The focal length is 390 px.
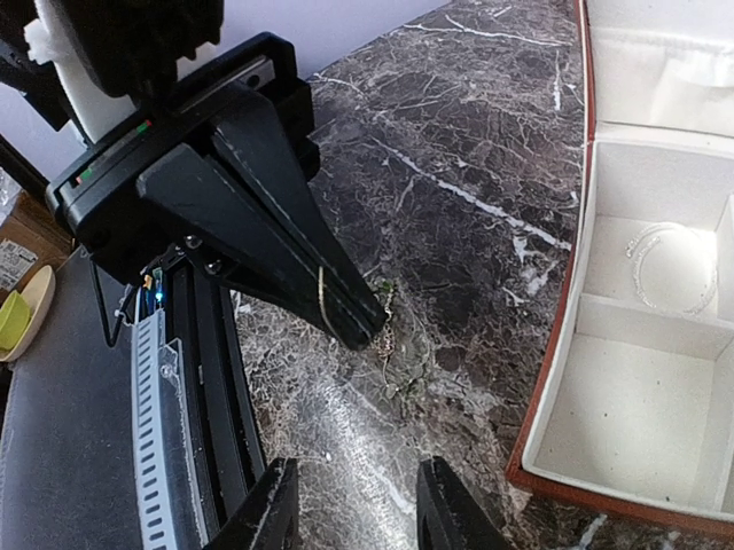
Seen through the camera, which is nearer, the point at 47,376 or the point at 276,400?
the point at 276,400

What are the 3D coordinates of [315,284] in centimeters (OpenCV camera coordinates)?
(-1.1, 0.2, 10.7)

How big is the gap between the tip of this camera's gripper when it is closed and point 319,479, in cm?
12.5

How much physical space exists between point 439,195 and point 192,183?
0.708 feet

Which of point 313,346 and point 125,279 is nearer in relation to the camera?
point 125,279

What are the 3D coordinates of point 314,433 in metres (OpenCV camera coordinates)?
(-0.025, 0.093, 0.218)

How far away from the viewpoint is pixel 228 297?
0.324 m

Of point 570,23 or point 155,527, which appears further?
point 570,23

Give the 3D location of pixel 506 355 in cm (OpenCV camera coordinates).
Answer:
(8.0, 4.3, 19.6)

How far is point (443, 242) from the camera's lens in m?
0.258

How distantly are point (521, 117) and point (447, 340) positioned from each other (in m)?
0.207

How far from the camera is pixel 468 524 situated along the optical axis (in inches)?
2.43

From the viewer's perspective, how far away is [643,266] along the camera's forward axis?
0.588 ft

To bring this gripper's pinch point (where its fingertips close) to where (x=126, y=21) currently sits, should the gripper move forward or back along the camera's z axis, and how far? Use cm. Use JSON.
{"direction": "back", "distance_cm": 3.5}

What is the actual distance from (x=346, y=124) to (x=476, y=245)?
9.21 inches

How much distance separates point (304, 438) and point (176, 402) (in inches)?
4.92

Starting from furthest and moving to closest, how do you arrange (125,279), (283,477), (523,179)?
(523,179), (125,279), (283,477)

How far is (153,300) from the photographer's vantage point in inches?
14.77

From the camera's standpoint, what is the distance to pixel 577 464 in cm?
14.6

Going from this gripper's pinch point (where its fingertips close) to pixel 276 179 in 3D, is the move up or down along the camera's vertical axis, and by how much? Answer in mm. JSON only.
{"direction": "up", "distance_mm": 79}

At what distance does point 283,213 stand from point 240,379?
19.5 cm

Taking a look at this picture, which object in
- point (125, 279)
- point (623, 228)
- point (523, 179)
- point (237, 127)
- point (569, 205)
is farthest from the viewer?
point (523, 179)

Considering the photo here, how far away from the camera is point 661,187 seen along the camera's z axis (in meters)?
0.167

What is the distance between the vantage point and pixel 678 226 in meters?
0.178

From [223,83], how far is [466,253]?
0.588 feet

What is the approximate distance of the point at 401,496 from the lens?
17.7 cm

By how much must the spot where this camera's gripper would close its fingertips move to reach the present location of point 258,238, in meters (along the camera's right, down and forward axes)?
(-0.027, -0.062, 0.010)
